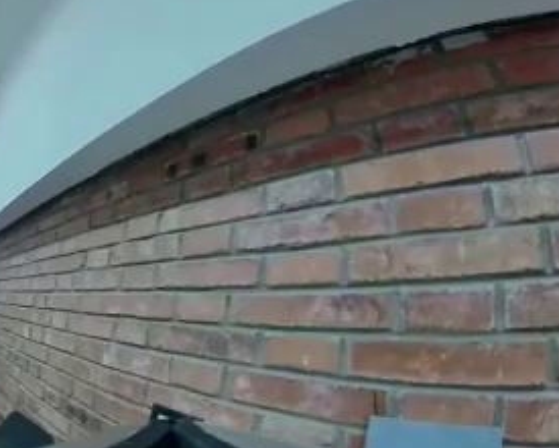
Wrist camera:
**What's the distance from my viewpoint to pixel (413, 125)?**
16.9 inches or so.

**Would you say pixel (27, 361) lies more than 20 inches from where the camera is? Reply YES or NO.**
YES

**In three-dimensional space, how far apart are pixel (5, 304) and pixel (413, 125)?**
approx 60.3 inches

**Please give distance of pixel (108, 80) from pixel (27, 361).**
I get 36.8 inches.

